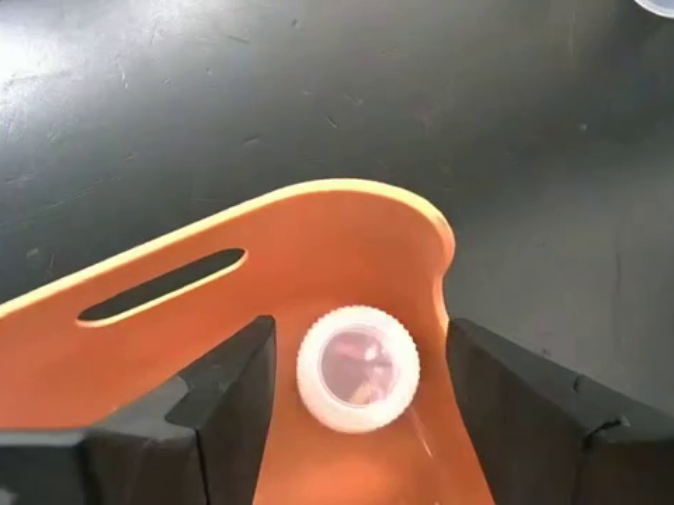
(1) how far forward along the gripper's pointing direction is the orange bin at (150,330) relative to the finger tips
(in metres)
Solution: Along the gripper's pointing direction, the orange bin at (150,330) lies ahead of the fingertips by 0.040 m.
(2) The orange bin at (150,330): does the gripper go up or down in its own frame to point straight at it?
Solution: To aim directly at the orange bin at (150,330), the end effector must shift, in its own frame, down.
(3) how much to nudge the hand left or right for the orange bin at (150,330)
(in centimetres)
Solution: Compared with the fingertips, the orange bin at (150,330) sits off to the side by 6.9 cm left.
